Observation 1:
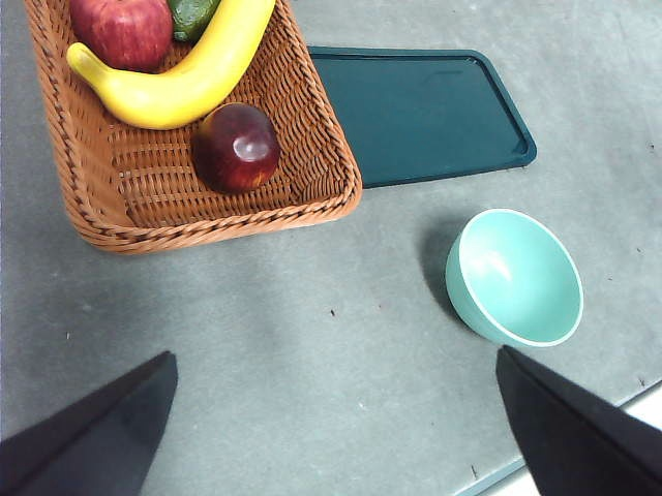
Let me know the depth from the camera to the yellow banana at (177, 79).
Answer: 34.4 centimetres.
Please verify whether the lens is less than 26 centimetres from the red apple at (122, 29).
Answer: No.
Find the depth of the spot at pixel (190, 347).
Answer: 32.1 centimetres.
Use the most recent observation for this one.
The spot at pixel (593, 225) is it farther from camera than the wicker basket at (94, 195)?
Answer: Yes.
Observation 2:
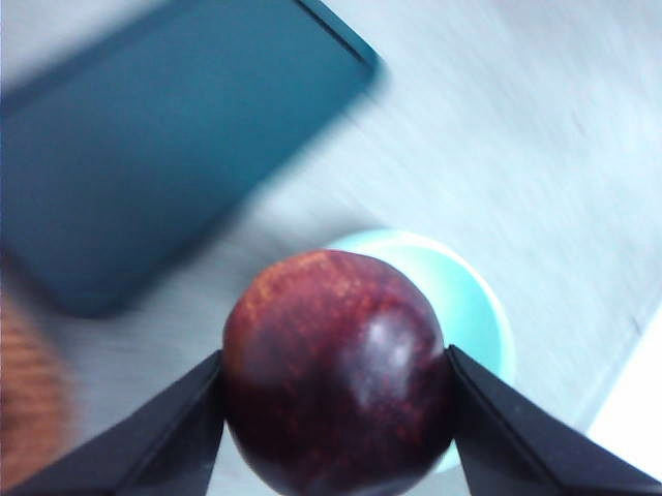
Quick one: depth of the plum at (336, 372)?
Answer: 9.4 centimetres.
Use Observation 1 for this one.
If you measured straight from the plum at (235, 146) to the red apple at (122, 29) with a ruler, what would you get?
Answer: 11.2 centimetres.
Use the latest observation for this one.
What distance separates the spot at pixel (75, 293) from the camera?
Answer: 26.6 centimetres.
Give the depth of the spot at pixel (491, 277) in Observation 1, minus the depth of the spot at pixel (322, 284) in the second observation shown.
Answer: 34.5 centimetres.
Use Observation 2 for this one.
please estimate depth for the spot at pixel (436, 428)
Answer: 10.1 centimetres.
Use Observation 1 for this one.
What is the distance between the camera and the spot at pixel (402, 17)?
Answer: 56.5 centimetres.
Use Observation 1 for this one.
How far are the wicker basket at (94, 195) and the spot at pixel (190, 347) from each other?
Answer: 11.6 centimetres.
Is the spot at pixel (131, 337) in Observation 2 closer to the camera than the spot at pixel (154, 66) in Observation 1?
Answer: Yes.
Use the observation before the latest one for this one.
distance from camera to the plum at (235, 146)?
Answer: 32.3 centimetres.
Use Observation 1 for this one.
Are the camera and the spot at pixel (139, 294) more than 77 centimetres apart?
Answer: No.
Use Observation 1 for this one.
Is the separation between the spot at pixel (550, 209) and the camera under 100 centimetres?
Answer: Yes.
